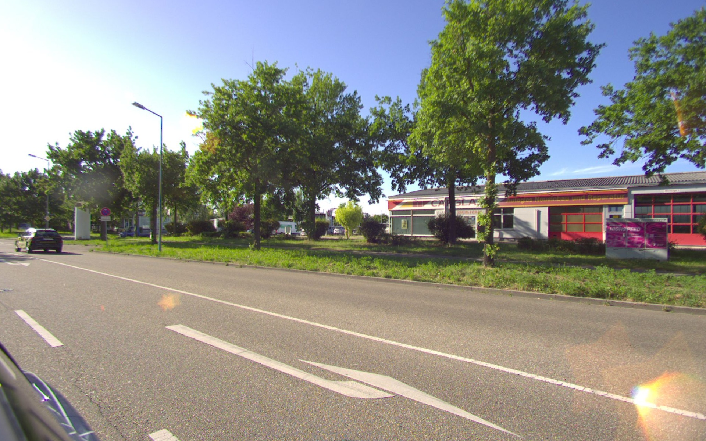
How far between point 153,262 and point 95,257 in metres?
6.22

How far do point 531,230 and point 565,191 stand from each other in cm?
374

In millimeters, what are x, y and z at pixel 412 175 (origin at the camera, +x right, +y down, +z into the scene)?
(4271, -2850, 24329)

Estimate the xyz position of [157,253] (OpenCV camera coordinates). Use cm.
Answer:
(-1093, 192, 2110)

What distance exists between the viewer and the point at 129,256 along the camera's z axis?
22263 mm

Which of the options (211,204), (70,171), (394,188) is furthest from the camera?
(70,171)

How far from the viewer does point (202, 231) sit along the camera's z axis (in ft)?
141

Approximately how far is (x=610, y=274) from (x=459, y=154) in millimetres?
6566

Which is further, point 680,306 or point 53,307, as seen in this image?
point 680,306

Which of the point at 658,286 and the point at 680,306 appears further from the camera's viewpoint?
the point at 658,286

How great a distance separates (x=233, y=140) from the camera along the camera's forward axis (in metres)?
16.7

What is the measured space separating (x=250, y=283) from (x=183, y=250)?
16.2 meters

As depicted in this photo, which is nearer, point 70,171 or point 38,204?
point 70,171

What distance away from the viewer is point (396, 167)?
20426 millimetres

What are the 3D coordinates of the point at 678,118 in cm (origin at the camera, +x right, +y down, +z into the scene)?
(1198, -353, 1329)

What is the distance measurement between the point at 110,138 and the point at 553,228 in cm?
4151

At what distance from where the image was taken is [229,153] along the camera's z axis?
1661 centimetres

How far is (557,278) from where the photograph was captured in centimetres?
967

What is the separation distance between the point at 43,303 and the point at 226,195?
13.7 meters

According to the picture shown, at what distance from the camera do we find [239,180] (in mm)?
22326

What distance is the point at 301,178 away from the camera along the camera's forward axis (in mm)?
18228

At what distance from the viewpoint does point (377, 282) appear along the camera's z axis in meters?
11.4

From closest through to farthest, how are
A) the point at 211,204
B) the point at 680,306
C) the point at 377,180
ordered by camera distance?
the point at 680,306
the point at 211,204
the point at 377,180
